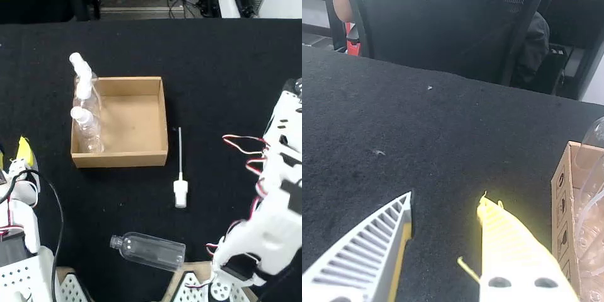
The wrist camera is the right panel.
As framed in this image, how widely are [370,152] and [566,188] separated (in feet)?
0.648

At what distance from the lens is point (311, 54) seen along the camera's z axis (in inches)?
18.39

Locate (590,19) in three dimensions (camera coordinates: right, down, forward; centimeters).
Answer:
(73.5, -70.6, 156.2)

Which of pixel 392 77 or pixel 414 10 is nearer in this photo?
pixel 392 77

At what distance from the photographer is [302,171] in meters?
0.278

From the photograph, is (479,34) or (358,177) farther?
(479,34)

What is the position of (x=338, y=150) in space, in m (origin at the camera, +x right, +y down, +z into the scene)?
(-0.124, 0.000, 0.306)

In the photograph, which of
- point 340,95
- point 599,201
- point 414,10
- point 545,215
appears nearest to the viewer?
point 599,201

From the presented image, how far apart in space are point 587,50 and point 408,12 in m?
1.461

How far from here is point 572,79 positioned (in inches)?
72.49

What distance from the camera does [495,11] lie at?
545mm

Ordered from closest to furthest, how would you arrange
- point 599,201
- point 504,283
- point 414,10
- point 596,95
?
point 504,283 < point 599,201 < point 414,10 < point 596,95

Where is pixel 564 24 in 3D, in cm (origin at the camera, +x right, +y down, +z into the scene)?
(61.6, -70.1, 160.3)

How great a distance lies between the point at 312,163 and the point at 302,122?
0.245 feet

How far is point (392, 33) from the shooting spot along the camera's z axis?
586 mm

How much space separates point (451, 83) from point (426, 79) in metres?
0.040

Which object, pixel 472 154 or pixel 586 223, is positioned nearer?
pixel 586 223

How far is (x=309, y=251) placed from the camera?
0.219 m

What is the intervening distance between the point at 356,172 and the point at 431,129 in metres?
0.107

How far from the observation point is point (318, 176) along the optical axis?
27.6cm

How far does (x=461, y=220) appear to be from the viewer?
25.7cm

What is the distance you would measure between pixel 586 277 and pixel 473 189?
11.7 cm

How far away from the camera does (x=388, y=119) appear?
356mm
